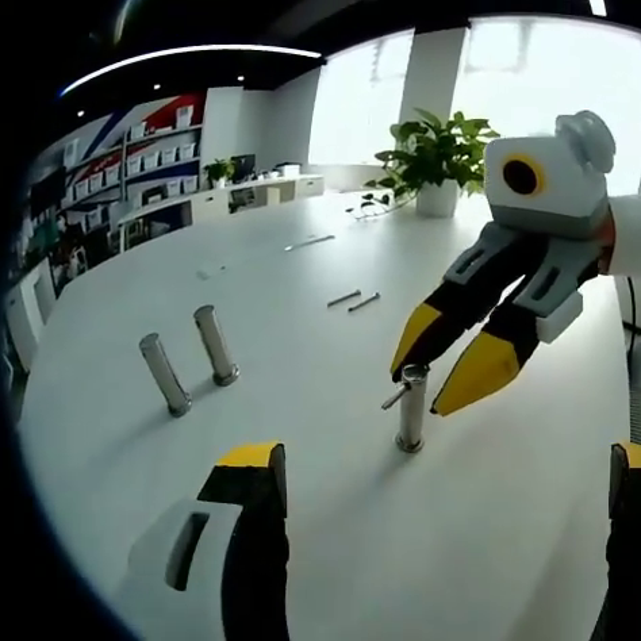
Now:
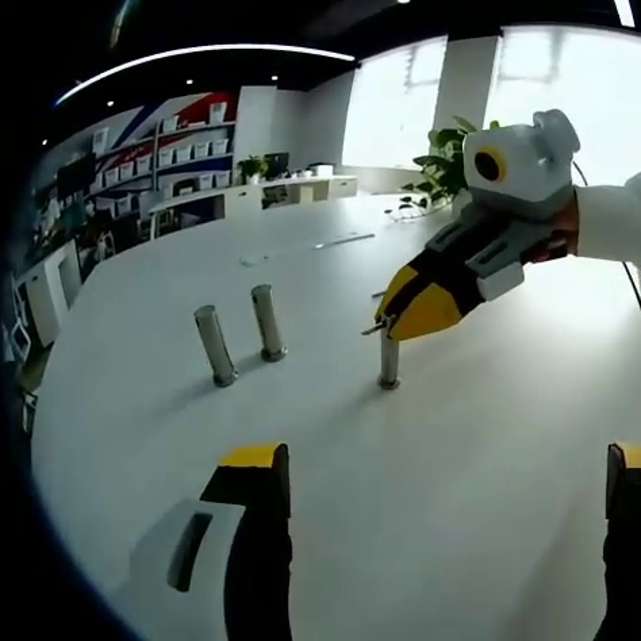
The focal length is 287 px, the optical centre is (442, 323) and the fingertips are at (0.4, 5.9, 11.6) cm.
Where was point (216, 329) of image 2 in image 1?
[162, 358]
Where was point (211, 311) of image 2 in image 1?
[155, 340]
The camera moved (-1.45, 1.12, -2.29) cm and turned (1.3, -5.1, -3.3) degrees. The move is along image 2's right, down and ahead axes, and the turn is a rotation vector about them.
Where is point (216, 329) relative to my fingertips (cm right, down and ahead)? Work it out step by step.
Match in image 1: (162, 358)
Lens distortion: too large to triangulate
Depth ≈ 16.5 cm
Right of the camera ≈ -16.9 cm
Down from the camera ≈ 0.4 cm
Offset = (right, down, depth) - fingertips = (-16.9, 0.4, 16.5) - (0.4, 5.9, 11.6) = (-17.3, -5.5, 4.9) cm
Between the fingers? no
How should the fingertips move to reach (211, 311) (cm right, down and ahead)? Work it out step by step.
Match in image 1: (155, 340)
Lens distortion: too large to triangulate
Depth ≈ 16.0 cm
Right of the camera ≈ -17.0 cm
Down from the camera ≈ -0.8 cm
Offset = (right, down, depth) - fingertips = (-17.0, -0.8, 16.0) - (0.4, 5.9, 11.6) = (-17.4, -6.7, 4.4) cm
Between the fingers? no
